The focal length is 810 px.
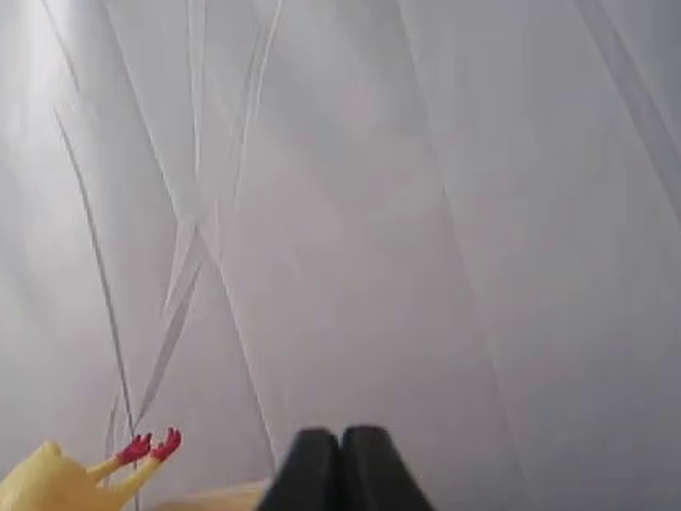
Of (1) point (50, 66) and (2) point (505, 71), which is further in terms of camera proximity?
(1) point (50, 66)

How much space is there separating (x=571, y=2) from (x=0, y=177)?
61.1cm

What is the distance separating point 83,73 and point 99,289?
227 millimetres

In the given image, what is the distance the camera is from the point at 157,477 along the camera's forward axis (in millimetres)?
889

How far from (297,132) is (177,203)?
148 mm

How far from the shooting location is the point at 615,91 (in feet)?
2.447

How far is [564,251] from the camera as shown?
2.530ft

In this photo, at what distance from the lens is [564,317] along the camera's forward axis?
0.779 m

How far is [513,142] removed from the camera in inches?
30.24

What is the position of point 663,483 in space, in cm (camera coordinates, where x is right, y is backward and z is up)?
(30.8, -77.8, -21.8)

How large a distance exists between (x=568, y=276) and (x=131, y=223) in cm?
44.8

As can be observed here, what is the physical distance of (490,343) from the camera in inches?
31.30

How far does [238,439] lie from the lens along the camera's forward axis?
2.832 feet

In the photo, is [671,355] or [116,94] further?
[116,94]

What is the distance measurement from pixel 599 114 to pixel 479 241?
159 millimetres

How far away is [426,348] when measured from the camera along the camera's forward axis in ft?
2.653

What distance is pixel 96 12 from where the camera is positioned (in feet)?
2.771

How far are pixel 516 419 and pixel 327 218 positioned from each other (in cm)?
27.4

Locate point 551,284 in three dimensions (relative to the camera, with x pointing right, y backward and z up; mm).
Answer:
(202, -777, -28)

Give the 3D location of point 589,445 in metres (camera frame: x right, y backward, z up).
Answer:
(0.242, -0.789, -0.185)
